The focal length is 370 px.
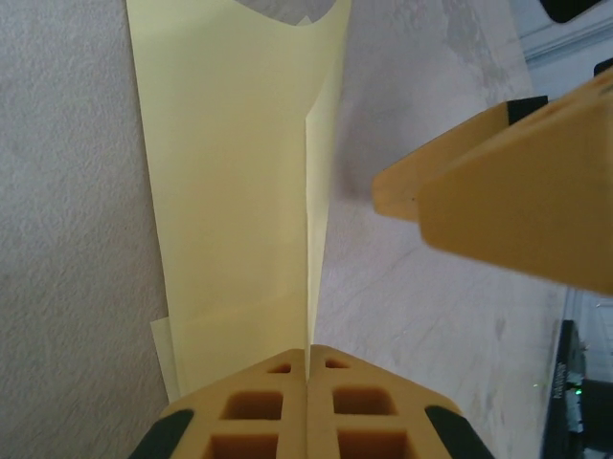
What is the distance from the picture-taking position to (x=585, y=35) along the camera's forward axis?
1.465 ft

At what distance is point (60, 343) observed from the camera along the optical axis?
0.265ft

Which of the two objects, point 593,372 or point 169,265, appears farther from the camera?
point 593,372

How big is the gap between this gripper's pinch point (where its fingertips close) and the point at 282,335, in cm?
3.0

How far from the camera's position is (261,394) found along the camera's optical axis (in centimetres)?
7.1

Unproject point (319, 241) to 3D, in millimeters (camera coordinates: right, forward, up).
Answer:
(6, 144, -6)

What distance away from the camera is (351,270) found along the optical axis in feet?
0.515

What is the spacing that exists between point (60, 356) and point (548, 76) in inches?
23.44

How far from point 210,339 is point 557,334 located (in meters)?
0.433

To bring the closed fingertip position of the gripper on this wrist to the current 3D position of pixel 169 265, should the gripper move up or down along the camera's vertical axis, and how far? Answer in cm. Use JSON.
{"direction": "up", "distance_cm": 2.4}

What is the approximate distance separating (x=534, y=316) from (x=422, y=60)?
0.261 metres

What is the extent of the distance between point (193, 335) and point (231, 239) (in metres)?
0.030

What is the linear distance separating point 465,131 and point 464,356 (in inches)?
5.71

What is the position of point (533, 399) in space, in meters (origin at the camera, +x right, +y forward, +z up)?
(0.196, 0.313, -0.146)

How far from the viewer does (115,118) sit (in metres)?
0.095

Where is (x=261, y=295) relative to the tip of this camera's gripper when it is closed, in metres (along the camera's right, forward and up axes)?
(-0.014, 0.026, 0.012)

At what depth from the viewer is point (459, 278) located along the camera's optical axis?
0.234 metres

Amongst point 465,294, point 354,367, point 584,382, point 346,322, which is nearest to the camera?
point 354,367

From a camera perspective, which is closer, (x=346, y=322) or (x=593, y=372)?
(x=346, y=322)

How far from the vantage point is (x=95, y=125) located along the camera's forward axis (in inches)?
3.59

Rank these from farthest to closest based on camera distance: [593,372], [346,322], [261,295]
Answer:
[593,372], [346,322], [261,295]

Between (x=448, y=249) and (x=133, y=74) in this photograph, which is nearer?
(x=448, y=249)

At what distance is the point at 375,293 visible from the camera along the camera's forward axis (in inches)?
6.59

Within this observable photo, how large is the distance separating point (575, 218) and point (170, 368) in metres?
0.096

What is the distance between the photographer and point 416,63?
0.228 meters

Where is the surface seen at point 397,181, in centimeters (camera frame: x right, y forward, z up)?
(3.8, 14.9, 1.8)

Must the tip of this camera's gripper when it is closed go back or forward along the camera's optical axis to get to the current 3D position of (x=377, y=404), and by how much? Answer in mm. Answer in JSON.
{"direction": "back", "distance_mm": 22}
